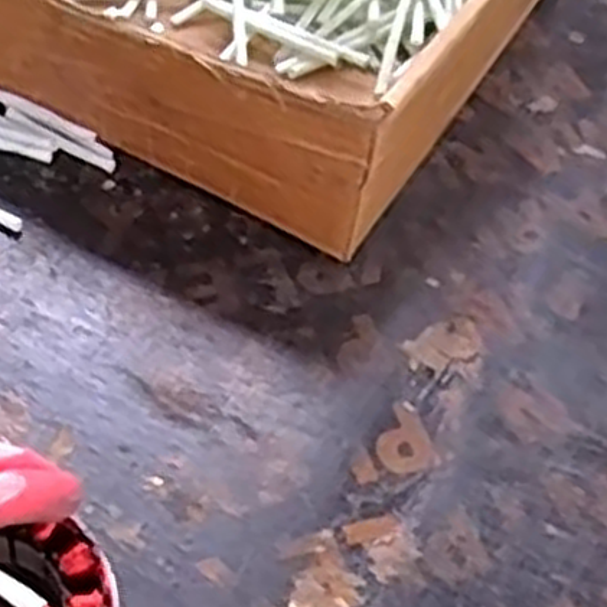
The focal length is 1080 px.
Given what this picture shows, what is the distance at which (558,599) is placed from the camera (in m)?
0.415

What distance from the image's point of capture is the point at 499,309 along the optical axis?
496 millimetres

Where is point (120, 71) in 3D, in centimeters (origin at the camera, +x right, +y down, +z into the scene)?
(-8.4, -10.6, 48.3)

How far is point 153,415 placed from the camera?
1.439 ft

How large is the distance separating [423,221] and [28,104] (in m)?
0.202

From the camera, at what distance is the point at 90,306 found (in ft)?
1.537

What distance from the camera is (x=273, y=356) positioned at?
18.27 inches

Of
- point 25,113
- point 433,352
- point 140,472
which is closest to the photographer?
point 140,472

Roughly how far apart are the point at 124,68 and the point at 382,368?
0.176 m

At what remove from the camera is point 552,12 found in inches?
25.13

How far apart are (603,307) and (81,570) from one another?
0.268 meters

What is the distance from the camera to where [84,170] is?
1.698 ft

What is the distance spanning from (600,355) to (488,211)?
3.51 inches

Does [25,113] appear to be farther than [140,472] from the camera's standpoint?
Yes

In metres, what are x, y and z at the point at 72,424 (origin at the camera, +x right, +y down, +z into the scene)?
(-0.094, 0.049, 0.431)

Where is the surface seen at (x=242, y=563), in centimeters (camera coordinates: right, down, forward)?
(-2.3, 9.7, 40.6)

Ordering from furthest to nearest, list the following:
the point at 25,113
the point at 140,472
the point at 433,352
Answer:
the point at 25,113 > the point at 433,352 > the point at 140,472

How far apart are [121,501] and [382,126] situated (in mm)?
181

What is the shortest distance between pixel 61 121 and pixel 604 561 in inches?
12.28

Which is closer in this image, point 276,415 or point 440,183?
point 276,415

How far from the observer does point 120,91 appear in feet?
1.610

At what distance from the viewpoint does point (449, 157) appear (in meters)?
0.551
